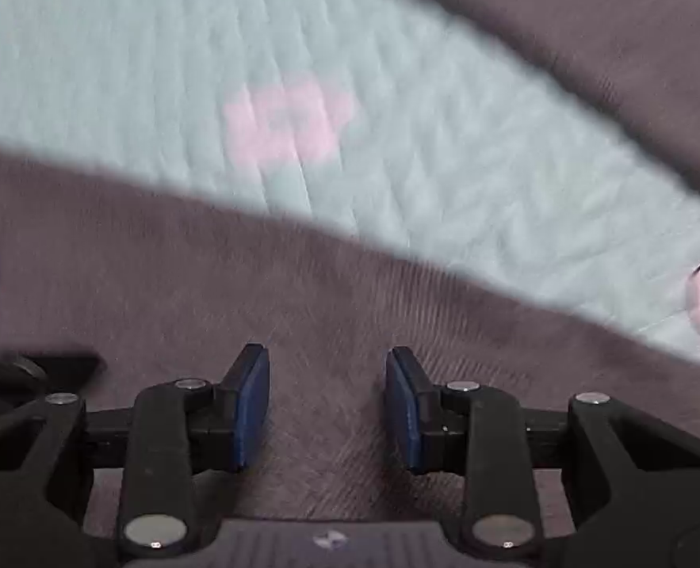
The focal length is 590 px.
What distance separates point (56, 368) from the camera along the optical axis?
16.9 cm

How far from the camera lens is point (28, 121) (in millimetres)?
238

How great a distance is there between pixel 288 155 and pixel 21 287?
112mm

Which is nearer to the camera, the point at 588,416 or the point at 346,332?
the point at 588,416

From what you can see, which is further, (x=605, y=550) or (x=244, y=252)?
(x=244, y=252)

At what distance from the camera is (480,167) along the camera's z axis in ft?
0.678

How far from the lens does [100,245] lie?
7.87 inches

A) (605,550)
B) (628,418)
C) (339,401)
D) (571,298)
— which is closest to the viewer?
(605,550)

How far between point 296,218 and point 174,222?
0.145ft

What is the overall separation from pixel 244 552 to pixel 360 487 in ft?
0.272

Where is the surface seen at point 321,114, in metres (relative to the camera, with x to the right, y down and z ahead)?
(-0.011, -0.066, 0.224)

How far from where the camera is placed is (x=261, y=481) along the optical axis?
13.8 cm

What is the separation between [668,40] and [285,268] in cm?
19.9

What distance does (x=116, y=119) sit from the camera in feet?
0.764

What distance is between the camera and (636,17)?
0.763ft

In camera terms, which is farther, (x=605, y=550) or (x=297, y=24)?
(x=297, y=24)

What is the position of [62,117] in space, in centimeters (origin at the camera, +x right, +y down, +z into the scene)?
(-13.0, -7.3, 23.7)

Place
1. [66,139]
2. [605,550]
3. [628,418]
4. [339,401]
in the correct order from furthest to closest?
[66,139] > [339,401] > [628,418] > [605,550]

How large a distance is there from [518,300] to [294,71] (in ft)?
0.444

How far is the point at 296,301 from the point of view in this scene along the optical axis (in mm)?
184

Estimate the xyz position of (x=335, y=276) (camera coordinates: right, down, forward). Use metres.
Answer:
(-0.005, -0.003, 0.188)

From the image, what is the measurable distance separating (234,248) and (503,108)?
0.117 metres

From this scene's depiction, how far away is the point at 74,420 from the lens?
0.265ft
